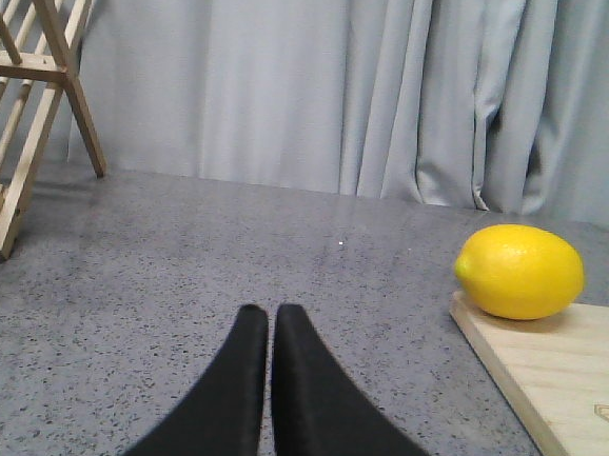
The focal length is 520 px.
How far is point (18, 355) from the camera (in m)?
0.295
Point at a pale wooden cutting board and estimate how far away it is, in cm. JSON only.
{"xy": [556, 374], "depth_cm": 30.2}
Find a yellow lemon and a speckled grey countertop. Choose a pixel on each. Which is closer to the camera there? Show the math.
Yellow lemon: at (522, 270), depth ≈ 33.5 cm
Speckled grey countertop: at (199, 279), depth ≈ 41.1 cm
Compare the depths: 33.5 < 41.1
Closer to the camera: yellow lemon
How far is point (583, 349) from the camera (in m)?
0.335
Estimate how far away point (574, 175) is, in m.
0.734
